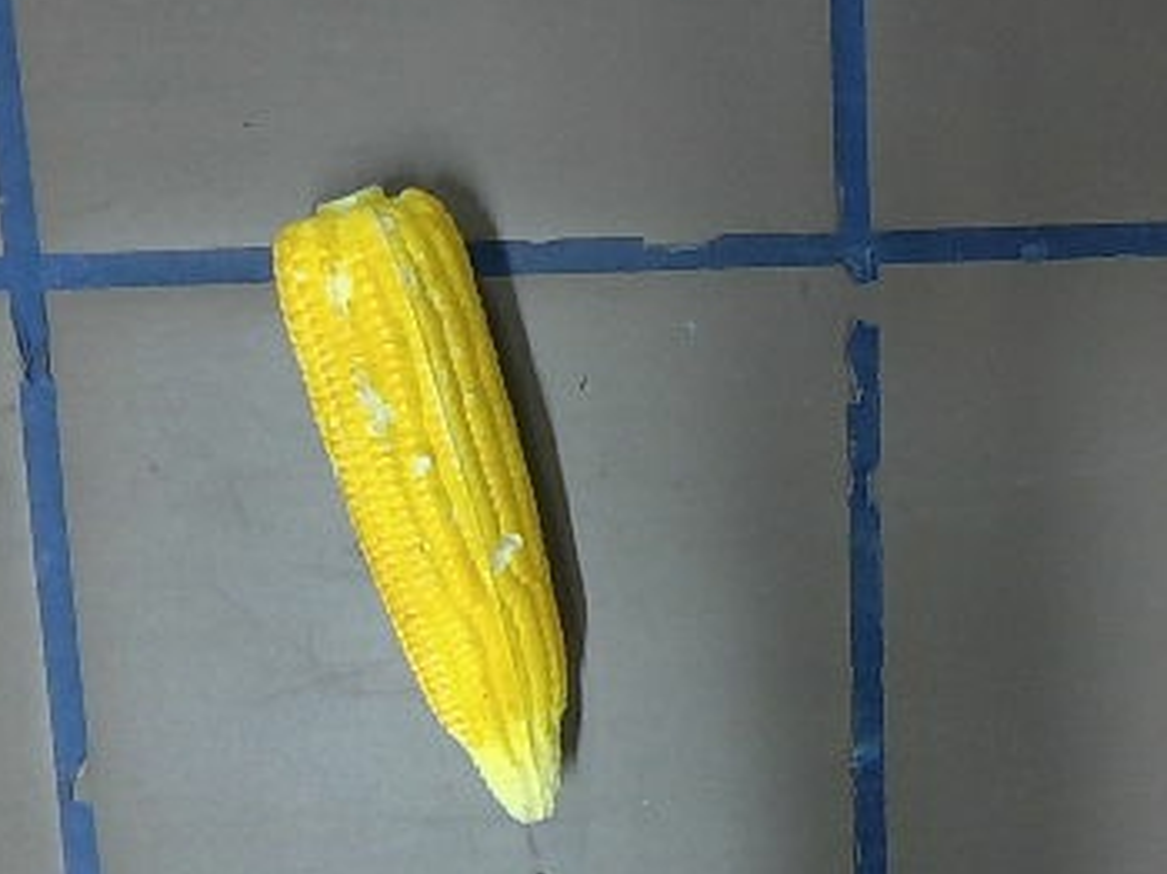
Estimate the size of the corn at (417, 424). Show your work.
Physical size ≈ 18.9 cm
Edges: (348, 198), (539, 819)
Size in pixels = √((539 − 348)² + (819 − 198)²) = 650 px
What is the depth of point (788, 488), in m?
0.47
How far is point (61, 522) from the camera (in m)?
0.45
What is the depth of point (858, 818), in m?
0.49
